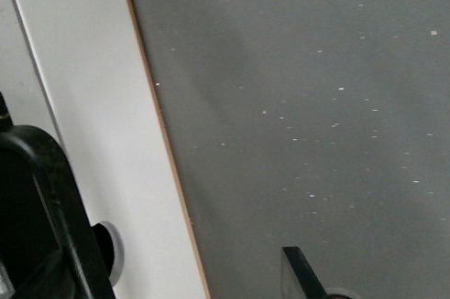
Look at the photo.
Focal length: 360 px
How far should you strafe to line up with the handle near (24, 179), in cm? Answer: left: 6.5
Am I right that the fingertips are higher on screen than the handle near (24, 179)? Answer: no
